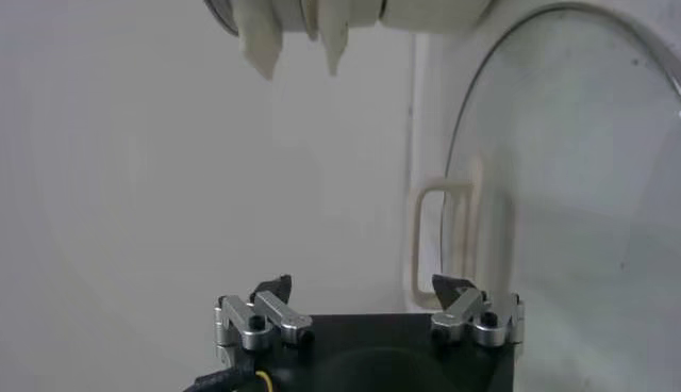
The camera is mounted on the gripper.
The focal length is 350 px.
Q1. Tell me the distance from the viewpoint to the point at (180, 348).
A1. Roughly 25.8 inches.

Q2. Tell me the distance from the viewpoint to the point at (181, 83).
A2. Roughly 23.7 inches.

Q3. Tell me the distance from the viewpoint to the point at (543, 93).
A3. Roughly 8.2 inches.

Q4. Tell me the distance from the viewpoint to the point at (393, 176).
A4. Roughly 24.3 inches.

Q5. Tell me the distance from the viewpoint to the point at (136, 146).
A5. Roughly 24.0 inches.

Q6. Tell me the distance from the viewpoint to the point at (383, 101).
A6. Roughly 23.8 inches.

